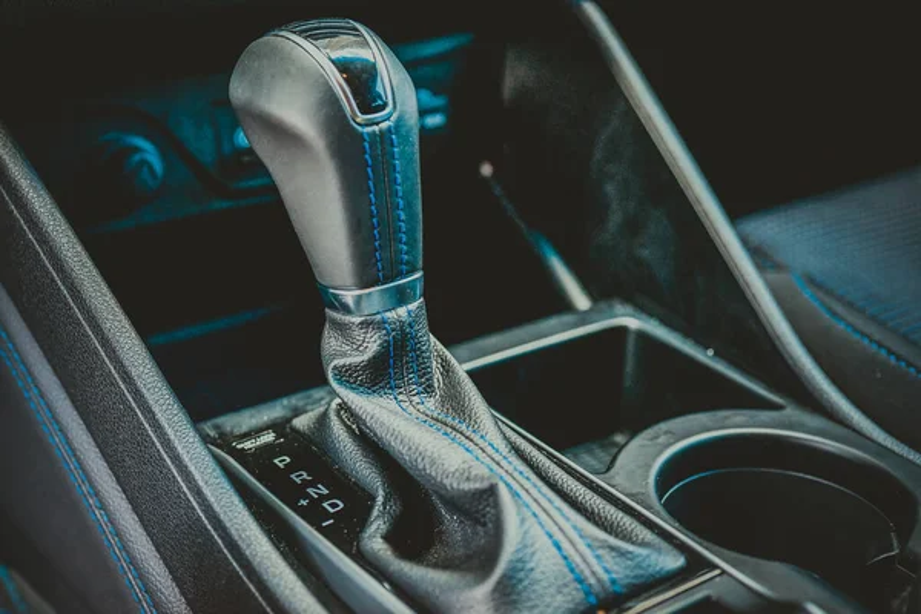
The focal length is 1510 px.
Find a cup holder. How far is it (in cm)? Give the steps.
Location: (794, 505)
Endpoints: (662, 462), (904, 542)
Span in pixels = √((904 − 662)² + (542 − 462)²) = 255 px
True span ≈ 9.5 cm
Depth = focal length × true span ÷ span in pixels = 1510 × 9.5 ÷ 255 = 56.3 cm
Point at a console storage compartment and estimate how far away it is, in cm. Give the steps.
Location: (602, 378)
Endpoints: (467, 369), (780, 399)
Span in pixels = √((780 − 467)² + (399 − 369)²) = 314 px
True span ≈ 13.5 cm
Depth = focal length × true span ÷ span in pixels = 1510 × 13.5 ÷ 314 = 64.9 cm
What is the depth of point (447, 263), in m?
0.74
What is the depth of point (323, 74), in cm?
42.7
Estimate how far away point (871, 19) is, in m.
0.88
